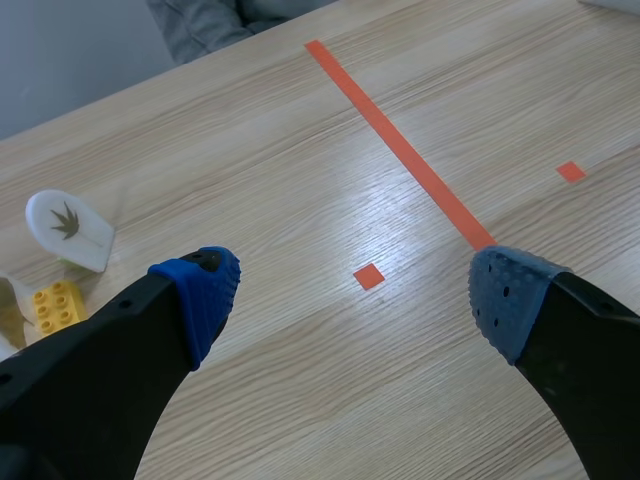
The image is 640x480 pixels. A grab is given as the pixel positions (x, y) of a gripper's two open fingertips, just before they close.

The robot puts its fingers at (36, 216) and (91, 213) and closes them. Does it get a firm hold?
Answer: Yes

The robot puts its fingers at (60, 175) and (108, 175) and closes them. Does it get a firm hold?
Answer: No

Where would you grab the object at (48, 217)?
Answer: [[39, 263], [78, 186]]

